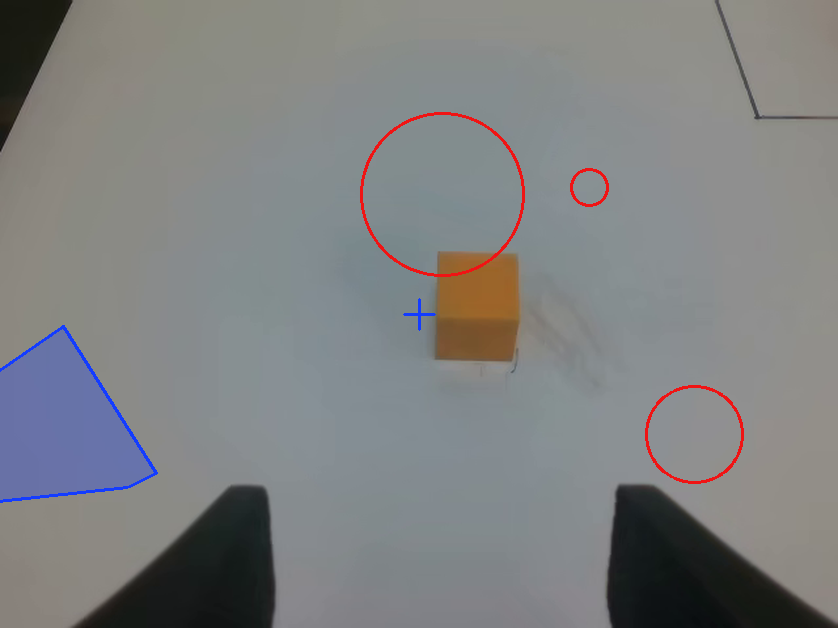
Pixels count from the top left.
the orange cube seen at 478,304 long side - 61 mm
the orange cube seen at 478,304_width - 42 mm
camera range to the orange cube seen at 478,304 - 330 mm
